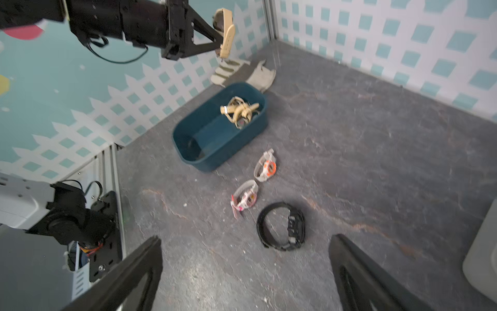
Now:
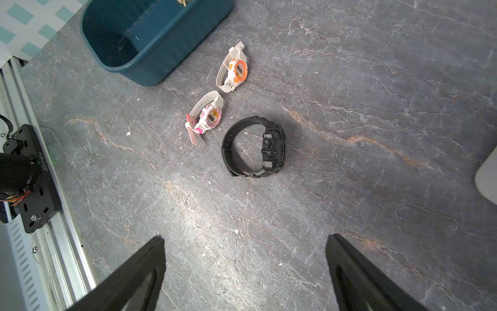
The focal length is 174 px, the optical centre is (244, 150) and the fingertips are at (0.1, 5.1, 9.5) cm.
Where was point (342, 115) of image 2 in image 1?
[347, 206]
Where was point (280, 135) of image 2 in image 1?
[301, 218]
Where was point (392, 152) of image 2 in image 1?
[390, 239]
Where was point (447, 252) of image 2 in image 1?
out of view
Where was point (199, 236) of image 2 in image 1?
[233, 301]
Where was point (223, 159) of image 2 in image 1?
[257, 232]
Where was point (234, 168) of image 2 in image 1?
[265, 241]
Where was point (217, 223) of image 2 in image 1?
[249, 290]
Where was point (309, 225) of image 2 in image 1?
[328, 300]
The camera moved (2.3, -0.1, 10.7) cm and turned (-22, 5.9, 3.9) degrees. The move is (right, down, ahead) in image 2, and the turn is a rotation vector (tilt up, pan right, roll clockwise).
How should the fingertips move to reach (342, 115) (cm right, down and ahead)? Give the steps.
Same point in image 1: (347, 206)
Lens distortion: small
Without the rotation = (347, 206) rotated by (22, -5.9, -3.9) degrees = (322, 130)
Parallax in x = 322 − 342 = -20 px
Pixels from centre = 322 − 244 = 78 px
Depth = (focal length × move right − pixels from centre × move ahead) ÷ parallax = (174 × 2.3 − 78 × 10.7) ÷ (-20) = (400.2 − 834.6) ÷ (-20) = -434.4 ÷ (-20) = 21.7 cm
Right of the camera ≈ 12.2 cm
Down from the camera ≈ -4.1 cm
From the fingertips = (right, down, depth) − fingertips = (12.2, -4.1, 21.7) − (0.1, 5.1, 9.5) = (12.1, -9.2, 12.2) cm
If I closed now, would that point be between the fingertips? no
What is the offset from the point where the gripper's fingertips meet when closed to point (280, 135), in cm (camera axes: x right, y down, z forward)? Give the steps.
Same point in image 1: (301, 218)
Lens distortion: small
Without the rotation = (301, 218) rotated by (22, -5.9, -3.9) degrees = (280, 144)
Parallax in y = 144 − 135 = 9 px, too small to triangulate
Depth by eye ≈ 20.6 cm
Right of the camera ≈ 4.3 cm
Down from the camera ≈ -1.6 cm
From the fingertips = (right, down, depth) − fingertips = (4.3, -1.6, 20.6) − (0.1, 5.1, 9.5) = (4.2, -6.7, 11.1) cm
If I closed now, would that point be between the fingertips? no
